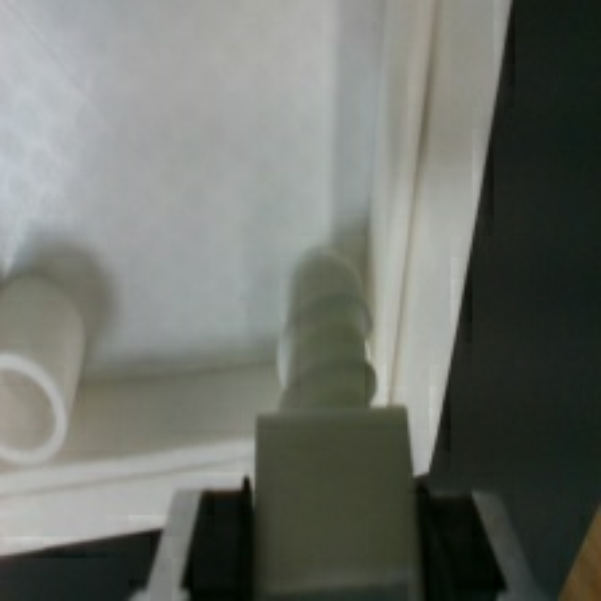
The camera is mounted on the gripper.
**Measure how far the spot at 138,551 and the spot at 9,138 are from each other.
A. 6.8 cm
B. 3.5 cm
C. 13.1 cm
D. 25.2 cm**
C

**how far away is the spot at 562,95 from the camera in this shot
A. 16.5 cm
B. 26.3 cm
C. 41.8 cm**
A

**What's the distance to the spot at 500,237 from the camera position?
A. 11.2 cm
B. 18.5 cm**
B

**Length of the straight line joining the spot at 116,559 and the spot at 232,473?
A. 12.7 cm
B. 6.1 cm
C. 18.3 cm
D. 8.8 cm**
D

